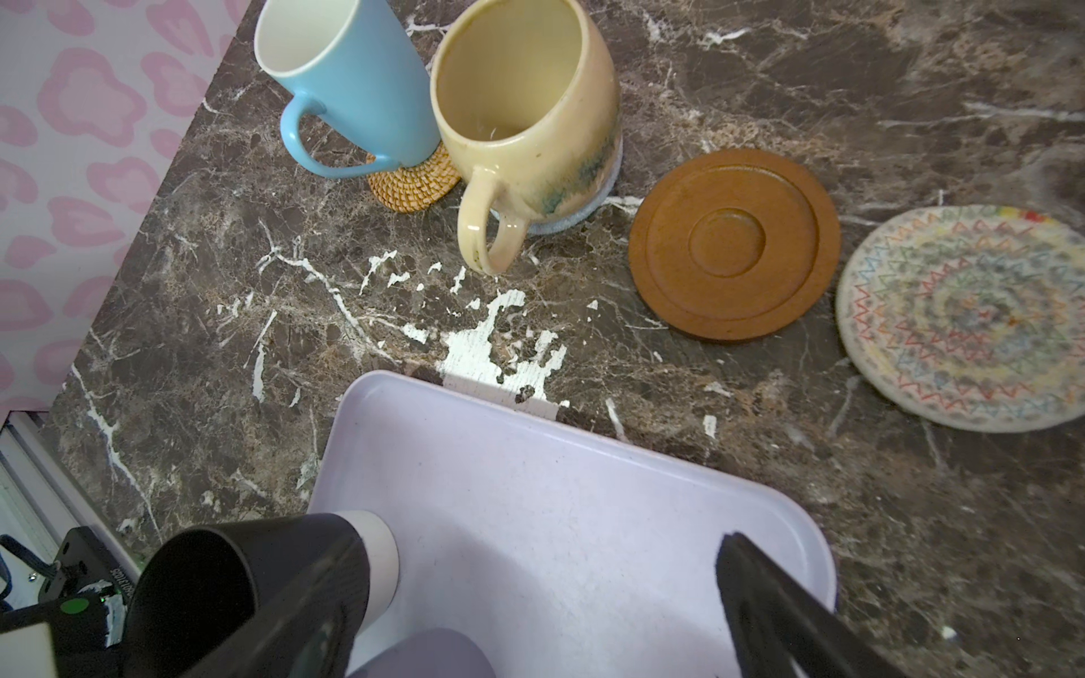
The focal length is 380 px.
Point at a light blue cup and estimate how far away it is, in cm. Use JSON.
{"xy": [352, 82], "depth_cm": 23.0}
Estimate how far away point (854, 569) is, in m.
0.18
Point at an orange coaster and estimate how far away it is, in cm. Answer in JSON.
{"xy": [411, 185], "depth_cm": 31.4}
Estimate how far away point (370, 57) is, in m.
0.23
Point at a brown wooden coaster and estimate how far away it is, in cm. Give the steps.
Pixel: (733, 243)
Edge pixels: (730, 150), (738, 339)
Size in the image = sqrt((738 - 730)**2 + (339 - 150)**2) = 189 px
Physical size ~ 10.8 cm
Distance from the camera = focal length * physical size / size in the image = 380 * 10.8 / 189 = 21.7 cm
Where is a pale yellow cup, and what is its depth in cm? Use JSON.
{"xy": [523, 99], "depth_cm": 24.4}
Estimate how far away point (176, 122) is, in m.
0.49
